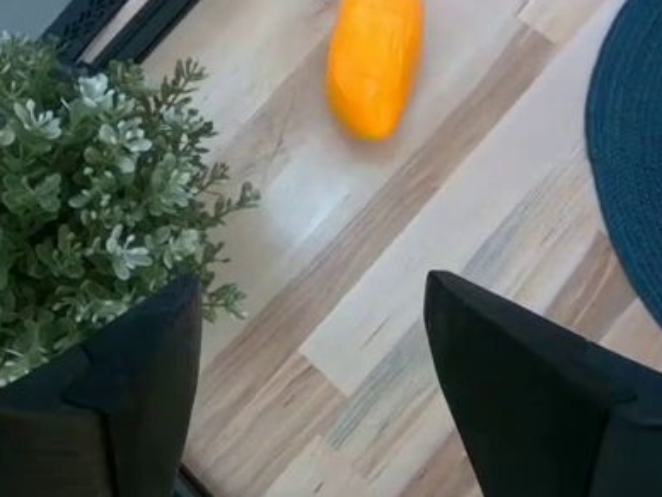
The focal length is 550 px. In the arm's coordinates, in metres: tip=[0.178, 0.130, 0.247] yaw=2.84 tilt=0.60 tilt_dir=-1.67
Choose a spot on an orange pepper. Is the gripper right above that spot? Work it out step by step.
Orange pepper: at (377, 55)
Going straight down, the gripper lands at: (335, 323)
Offset right in the image ≈ 0.033 m
Offset up in the image ≈ 0.160 m
Image right, in the arm's axes = (cos(yaw), sin(yaw)) = (cos(2.84), sin(2.84)) = (-0.955, 0.297)
Image up, in the arm's axes = (-sin(yaw), cos(yaw)) = (-0.297, -0.955)
Move = offset right × image right + offset up × image up = 0.033 × (-0.955, 0.297) + 0.160 × (-0.297, -0.955) = (-0.079, -0.143) m
Target = tip + move = (0.178, 0.130) + (-0.079, -0.143) = (0.099, -0.013) m
Distance to move = √((-0.079)² + (-0.143)²) = 0.163 m
Lined up (within 0.02 m)? 0.163 ≥ 0.02, so no
